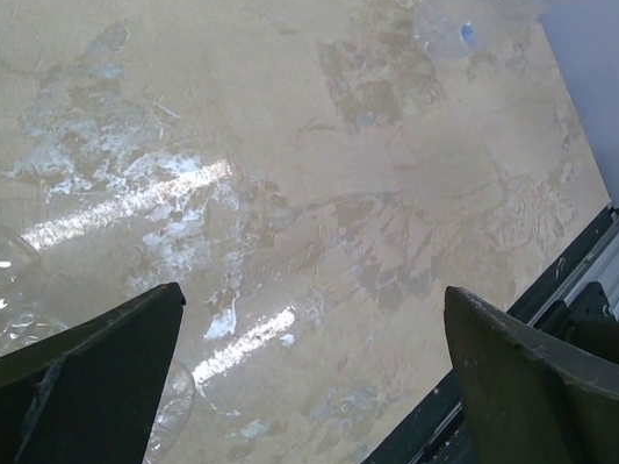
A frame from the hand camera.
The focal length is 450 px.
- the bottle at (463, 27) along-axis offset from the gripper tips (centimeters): 35.3
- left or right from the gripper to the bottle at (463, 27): right
